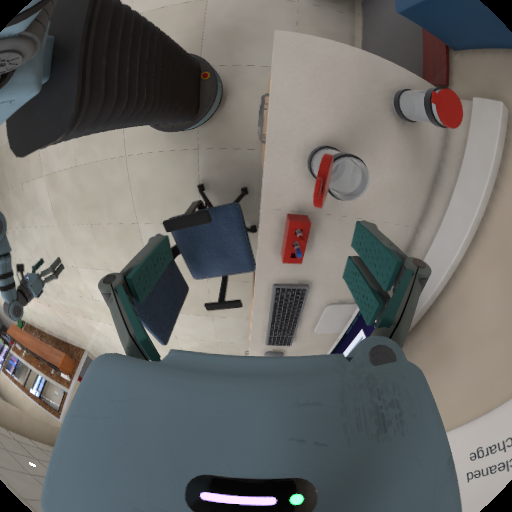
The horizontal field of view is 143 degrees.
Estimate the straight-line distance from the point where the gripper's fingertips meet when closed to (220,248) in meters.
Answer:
1.063

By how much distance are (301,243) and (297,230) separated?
2.18 inches

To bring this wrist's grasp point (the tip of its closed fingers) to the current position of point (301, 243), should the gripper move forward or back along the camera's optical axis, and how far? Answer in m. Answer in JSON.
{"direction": "forward", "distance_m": 0.376}

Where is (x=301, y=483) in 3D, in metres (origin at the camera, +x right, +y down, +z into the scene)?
(0.007, 0.033, 0.016)

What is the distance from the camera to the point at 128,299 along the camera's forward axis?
2.91 inches

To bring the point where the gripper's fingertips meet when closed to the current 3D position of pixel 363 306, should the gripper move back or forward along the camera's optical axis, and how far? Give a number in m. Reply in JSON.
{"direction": "back", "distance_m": 0.025}

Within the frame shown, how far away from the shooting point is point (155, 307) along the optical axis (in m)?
0.881

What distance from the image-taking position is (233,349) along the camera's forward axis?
2789mm

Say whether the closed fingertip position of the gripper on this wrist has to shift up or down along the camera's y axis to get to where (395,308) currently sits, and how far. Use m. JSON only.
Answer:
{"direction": "down", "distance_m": 0.022}

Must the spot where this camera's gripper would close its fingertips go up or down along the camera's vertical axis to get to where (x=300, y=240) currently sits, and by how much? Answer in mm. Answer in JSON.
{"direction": "up", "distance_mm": 34}

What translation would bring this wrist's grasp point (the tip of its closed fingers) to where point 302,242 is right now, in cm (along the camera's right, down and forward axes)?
(11.4, -2.9, 37.5)

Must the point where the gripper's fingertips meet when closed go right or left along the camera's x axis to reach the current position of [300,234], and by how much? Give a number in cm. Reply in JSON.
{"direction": "right", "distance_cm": 11.4}

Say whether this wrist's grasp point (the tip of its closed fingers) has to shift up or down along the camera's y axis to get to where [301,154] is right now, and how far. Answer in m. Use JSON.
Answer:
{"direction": "up", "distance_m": 0.254}

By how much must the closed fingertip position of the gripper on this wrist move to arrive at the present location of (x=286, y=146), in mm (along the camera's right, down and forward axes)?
(74, -269, 328)

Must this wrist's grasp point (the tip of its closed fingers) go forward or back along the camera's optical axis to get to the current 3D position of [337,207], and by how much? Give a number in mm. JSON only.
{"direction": "forward", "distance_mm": 425}

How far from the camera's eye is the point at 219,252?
1.186 metres

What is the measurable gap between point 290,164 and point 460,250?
544 millimetres

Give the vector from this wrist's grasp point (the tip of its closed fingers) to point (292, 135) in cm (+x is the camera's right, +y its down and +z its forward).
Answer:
(8.8, -29.3, 31.1)

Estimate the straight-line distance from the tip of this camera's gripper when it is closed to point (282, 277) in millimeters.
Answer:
598
